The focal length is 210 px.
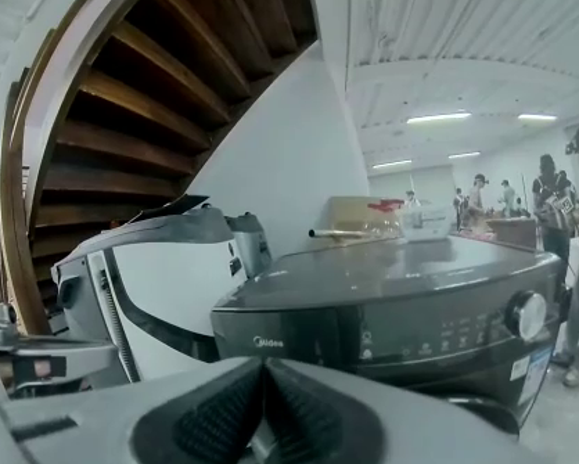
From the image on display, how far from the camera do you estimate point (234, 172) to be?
168.3 cm

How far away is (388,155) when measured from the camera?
176.18 inches

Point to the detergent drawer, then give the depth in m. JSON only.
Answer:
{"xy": [276, 346], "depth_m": 0.268}

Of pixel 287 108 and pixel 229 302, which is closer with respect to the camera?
pixel 229 302

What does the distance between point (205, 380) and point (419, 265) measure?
382 millimetres

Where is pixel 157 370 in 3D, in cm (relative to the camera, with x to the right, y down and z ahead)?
(-37.3, 38.8, 44.6)

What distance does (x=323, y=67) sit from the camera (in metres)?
1.594

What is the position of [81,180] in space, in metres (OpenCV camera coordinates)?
(-1.207, -0.347, 0.892)

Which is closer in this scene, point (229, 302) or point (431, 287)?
point (431, 287)

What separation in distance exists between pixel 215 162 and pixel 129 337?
60.04 inches

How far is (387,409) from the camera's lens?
0.170 feet

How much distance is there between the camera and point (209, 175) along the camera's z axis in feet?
5.535

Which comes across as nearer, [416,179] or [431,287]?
[431,287]

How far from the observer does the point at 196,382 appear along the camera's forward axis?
6.6cm

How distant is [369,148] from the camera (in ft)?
13.765

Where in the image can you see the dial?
(524, 313)

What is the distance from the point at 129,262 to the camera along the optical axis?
0.461 metres

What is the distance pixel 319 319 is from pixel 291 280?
155 millimetres

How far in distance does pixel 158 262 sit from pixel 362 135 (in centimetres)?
406.3
